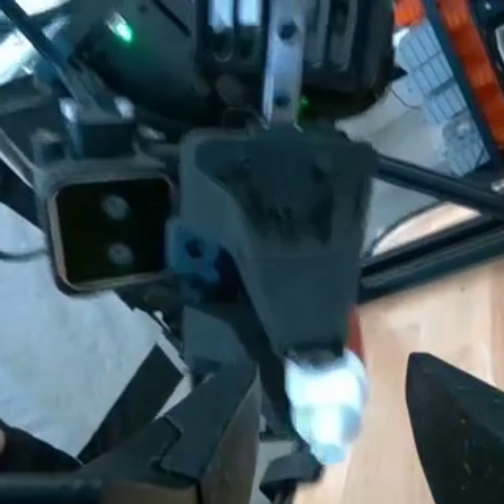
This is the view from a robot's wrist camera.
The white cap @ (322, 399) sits 0.007 meters from the gripper's fingertips.
